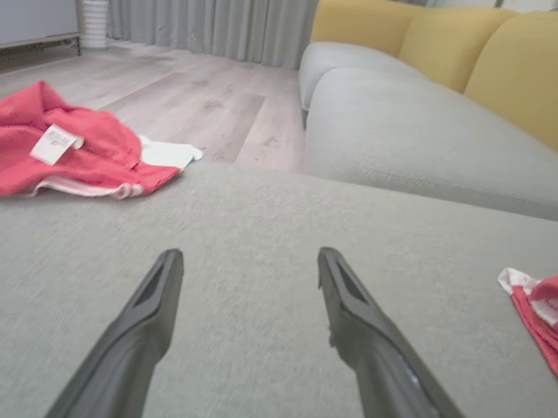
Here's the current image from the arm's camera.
Prompt: I need to know: is the spot at pixel x=101, y=389 over 11 cm from the camera? Answer in JSON.
Response: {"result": false}

Prompt: Depth-wise, which is further back, the spot at pixel x=422, y=233 or the spot at pixel x=31, y=337? Answer in JSON.
Response: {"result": "spot at pixel x=422, y=233"}

Prompt: what's the real distance the spot at pixel x=210, y=92 to the spot at pixel x=101, y=389
Measure in centimeters. Answer in JSON.
Response: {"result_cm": 231.2}

Prompt: Determine whether the spot at pixel x=165, y=58 or the spot at pixel x=210, y=92 is closer to the camera. Answer in JSON.
Response: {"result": "spot at pixel x=210, y=92"}

Prompt: farther from camera: the spot at pixel x=295, y=95 than the spot at pixel x=26, y=258? Answer in JSON.
Response: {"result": true}

Prompt: Give me the direct distance from the spot at pixel x=31, y=337 to the spot at pixel x=422, y=233. Measure in centimeters. Answer in JSON.
Response: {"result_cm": 31.1}

